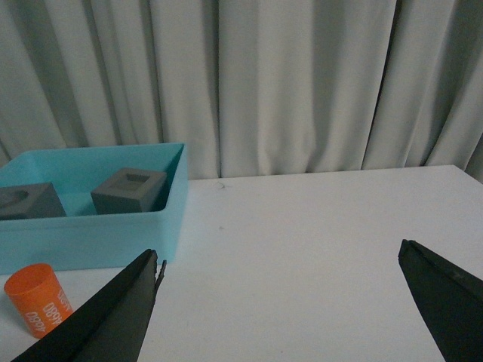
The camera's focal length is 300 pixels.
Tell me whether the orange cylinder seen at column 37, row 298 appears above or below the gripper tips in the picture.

Below.

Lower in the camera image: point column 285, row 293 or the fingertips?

Point column 285, row 293.

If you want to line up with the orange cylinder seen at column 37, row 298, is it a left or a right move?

left

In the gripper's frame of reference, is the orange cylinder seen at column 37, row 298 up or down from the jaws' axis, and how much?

Down by 206 mm.

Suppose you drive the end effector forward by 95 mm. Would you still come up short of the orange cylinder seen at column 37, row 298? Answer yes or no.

Yes.

